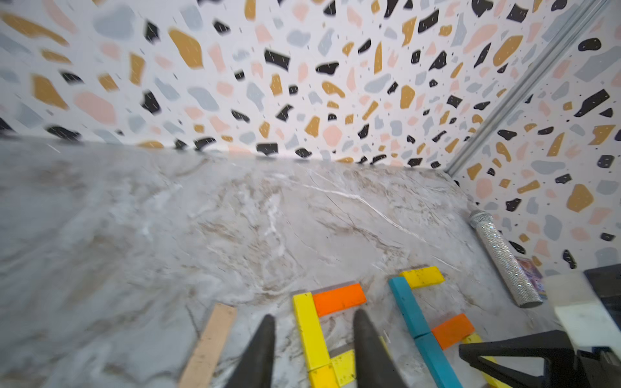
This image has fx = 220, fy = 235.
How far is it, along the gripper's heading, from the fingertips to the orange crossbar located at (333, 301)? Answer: The orange crossbar located at (333, 301) is 17.2 cm ahead.
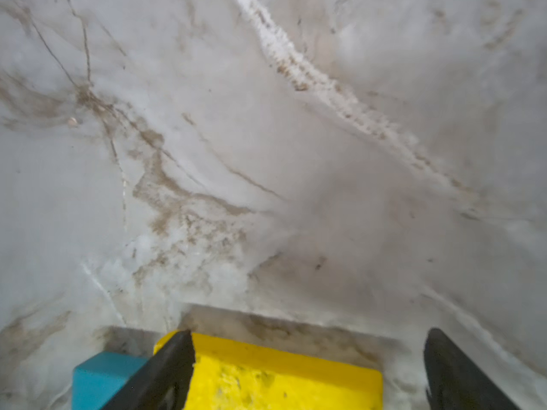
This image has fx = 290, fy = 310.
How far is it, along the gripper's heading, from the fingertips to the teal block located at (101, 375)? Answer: The teal block located at (101, 375) is 1.0 cm ahead.
